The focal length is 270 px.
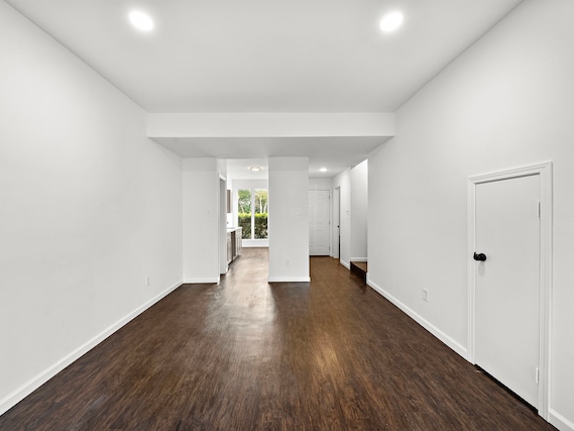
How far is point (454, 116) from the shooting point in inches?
101

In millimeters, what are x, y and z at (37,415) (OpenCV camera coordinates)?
(-1612, 1291, 1688)

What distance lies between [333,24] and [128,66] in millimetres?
1950

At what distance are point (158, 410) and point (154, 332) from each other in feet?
4.24

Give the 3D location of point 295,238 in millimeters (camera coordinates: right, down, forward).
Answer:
(147, 440, 5104)

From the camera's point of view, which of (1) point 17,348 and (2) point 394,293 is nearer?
(1) point 17,348

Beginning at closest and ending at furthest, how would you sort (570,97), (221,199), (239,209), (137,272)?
(570,97), (137,272), (221,199), (239,209)

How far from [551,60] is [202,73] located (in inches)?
107

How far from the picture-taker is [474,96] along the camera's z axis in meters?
2.32

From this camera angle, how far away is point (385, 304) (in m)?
3.83

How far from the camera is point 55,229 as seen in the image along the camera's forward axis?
214cm

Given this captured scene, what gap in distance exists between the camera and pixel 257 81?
2.85 metres

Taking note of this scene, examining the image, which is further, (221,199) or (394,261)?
(221,199)

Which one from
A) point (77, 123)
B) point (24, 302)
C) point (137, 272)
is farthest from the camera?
point (137, 272)

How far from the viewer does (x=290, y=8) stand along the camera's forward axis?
6.19ft

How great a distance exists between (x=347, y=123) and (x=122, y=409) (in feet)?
12.4

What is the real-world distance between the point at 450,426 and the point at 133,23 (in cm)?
349

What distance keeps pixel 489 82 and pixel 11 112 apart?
3.53 m

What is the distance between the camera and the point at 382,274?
422 centimetres

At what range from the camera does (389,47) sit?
2357 mm

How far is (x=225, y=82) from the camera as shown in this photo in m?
2.86

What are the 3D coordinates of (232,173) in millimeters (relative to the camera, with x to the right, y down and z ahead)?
(-1881, -1456, 9159)
